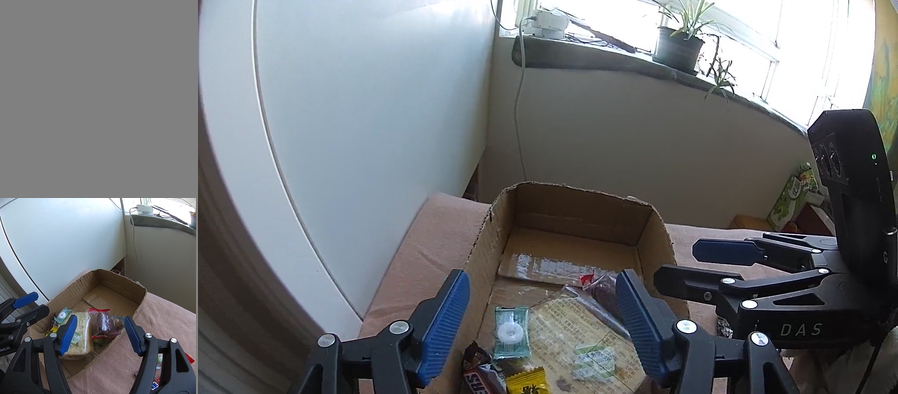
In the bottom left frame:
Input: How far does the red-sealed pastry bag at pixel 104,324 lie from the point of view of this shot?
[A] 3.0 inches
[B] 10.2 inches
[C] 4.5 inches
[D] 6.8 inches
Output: D
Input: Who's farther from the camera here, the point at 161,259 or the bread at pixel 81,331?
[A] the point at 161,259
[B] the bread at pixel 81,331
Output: A
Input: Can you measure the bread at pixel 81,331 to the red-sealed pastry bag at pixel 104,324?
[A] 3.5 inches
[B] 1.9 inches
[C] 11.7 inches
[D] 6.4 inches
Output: B
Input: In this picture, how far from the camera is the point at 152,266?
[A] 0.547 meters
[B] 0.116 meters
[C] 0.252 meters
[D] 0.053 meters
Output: A
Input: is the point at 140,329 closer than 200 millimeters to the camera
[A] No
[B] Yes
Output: B
